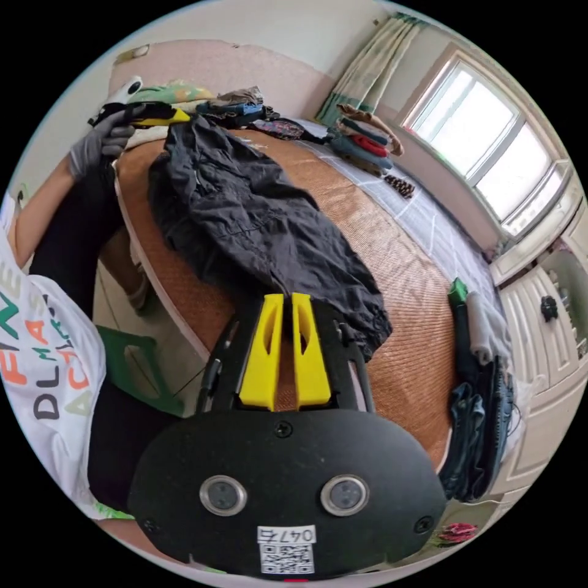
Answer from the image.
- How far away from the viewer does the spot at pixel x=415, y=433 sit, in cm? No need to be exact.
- 26 centimeters
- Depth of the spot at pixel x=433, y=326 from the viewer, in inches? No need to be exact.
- 17 inches
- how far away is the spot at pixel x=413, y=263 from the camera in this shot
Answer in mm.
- 544 millimeters
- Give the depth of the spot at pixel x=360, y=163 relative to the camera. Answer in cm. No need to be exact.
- 84 centimeters
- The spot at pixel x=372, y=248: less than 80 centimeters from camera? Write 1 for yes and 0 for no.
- 1
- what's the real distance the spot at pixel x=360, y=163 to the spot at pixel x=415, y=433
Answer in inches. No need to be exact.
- 51 inches
